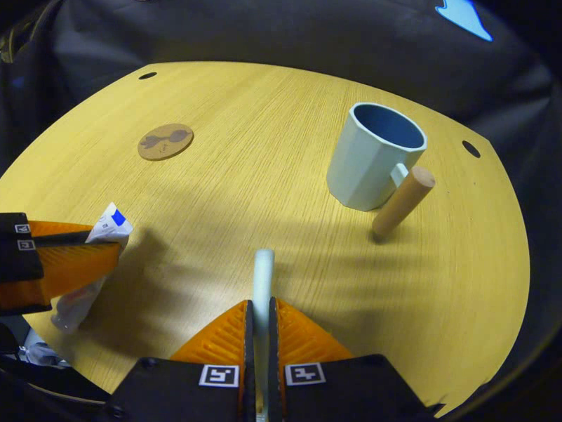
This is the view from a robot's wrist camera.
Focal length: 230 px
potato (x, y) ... Can't see any potato
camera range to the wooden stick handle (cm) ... 15.4
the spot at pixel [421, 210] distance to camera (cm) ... 24.5
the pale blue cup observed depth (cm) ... 17.0
